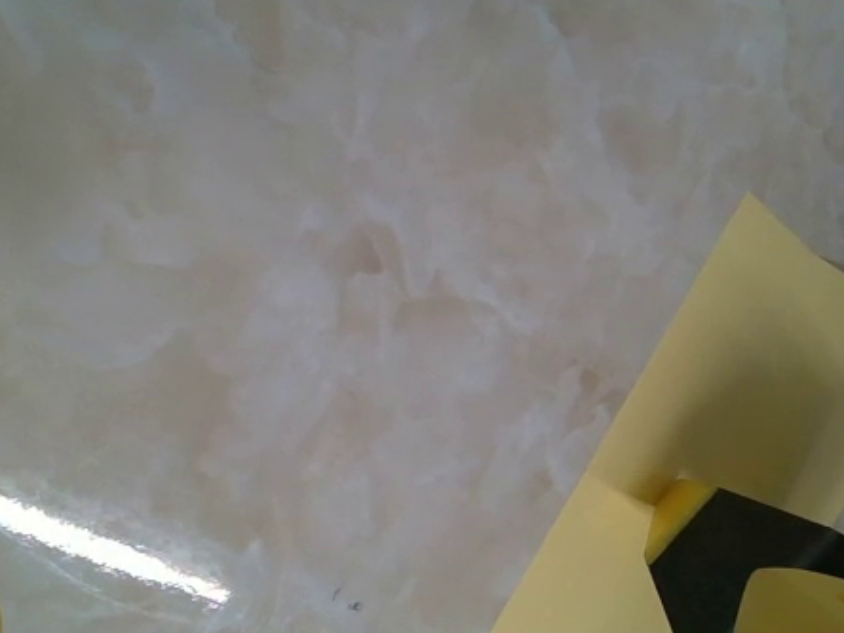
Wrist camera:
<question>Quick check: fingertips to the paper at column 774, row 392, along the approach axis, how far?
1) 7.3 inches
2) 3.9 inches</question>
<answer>1) 7.3 inches</answer>
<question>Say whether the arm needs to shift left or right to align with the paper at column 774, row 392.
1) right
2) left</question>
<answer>1) right</answer>
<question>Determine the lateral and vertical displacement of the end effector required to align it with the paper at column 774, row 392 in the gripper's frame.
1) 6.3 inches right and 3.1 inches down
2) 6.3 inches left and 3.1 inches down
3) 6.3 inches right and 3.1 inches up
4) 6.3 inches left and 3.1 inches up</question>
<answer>1) 6.3 inches right and 3.1 inches down</answer>
